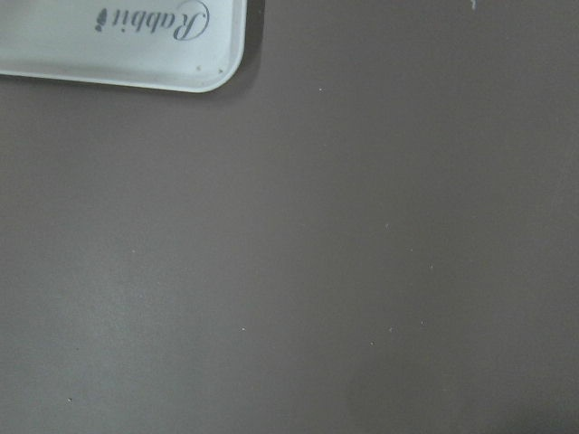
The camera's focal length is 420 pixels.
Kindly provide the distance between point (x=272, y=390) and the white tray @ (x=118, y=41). 308 mm
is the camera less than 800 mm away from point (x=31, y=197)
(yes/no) Yes
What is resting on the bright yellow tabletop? The surface is dark grey-brown, not yellow; a pale tray rests on it.
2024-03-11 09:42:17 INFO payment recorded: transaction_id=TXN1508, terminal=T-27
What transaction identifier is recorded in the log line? The recorded transaction identifier is TXN1508.
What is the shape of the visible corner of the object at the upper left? The visible corner is rounded.
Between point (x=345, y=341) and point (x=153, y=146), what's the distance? 219 mm
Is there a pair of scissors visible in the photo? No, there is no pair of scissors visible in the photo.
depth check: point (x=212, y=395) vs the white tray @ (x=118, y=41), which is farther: Point (x=212, y=395)
